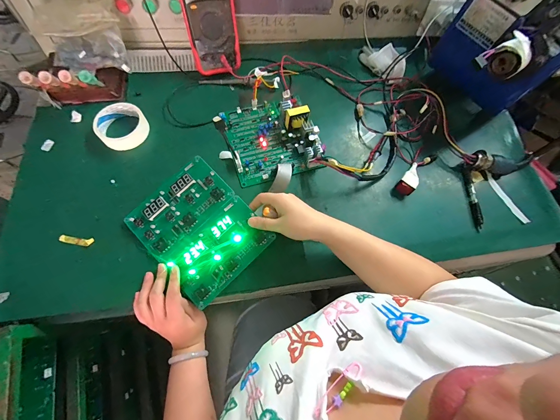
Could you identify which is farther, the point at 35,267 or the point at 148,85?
the point at 148,85

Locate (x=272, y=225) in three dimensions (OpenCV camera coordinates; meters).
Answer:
(-0.012, 0.024, 0.402)

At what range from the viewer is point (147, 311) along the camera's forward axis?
0.39 m

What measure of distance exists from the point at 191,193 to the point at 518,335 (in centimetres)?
43.6

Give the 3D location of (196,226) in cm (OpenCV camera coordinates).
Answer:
(-13.9, 2.8, 42.9)

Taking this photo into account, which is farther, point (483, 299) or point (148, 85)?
point (148, 85)

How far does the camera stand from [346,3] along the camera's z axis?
1.784 ft

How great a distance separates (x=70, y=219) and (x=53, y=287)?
110mm

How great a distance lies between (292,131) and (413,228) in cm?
30.3

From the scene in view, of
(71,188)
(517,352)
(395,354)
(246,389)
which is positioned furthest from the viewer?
(71,188)

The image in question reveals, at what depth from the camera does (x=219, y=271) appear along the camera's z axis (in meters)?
0.41

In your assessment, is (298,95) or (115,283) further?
(298,95)

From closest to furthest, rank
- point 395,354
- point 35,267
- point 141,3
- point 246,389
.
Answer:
point 395,354 → point 246,389 → point 35,267 → point 141,3

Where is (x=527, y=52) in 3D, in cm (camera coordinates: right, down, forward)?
(37.4, -23.9, 39.0)

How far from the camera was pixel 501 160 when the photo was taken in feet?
1.68

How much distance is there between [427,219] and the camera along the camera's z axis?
49.9cm

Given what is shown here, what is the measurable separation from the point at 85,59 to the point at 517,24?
2.510ft

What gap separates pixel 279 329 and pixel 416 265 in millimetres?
336

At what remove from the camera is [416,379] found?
0.21m

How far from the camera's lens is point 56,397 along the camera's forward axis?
43.2 centimetres

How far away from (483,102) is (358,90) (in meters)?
0.25

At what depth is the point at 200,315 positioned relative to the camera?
42.7cm

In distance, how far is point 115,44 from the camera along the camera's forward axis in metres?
0.50
